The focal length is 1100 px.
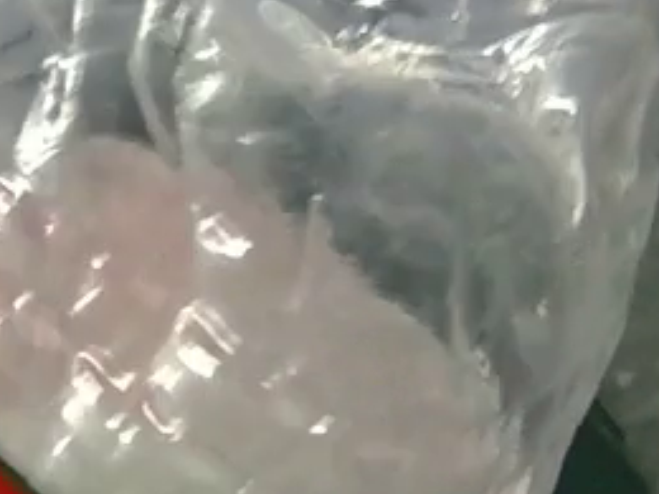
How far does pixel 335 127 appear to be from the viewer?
0.084 meters

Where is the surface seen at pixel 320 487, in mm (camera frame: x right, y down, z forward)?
(-1, 18, 85)

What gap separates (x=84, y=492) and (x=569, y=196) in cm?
4.4

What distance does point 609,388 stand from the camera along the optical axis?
0.674 m

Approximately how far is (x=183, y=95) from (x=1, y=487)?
0.037 m

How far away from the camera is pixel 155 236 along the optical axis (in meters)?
0.086

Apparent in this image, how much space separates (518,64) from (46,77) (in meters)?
0.038

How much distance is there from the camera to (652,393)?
2.122 ft

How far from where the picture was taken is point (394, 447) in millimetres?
86

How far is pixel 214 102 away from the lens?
84 mm

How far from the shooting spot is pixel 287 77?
8.3 cm

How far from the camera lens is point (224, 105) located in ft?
0.274

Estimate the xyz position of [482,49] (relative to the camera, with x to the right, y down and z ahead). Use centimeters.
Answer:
(1.2, -1.6, 9.6)

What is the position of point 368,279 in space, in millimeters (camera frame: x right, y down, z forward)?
(3, 3, 86)

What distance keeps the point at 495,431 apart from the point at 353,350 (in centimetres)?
1.4

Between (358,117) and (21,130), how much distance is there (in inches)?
1.08

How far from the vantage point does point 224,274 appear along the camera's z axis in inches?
3.33
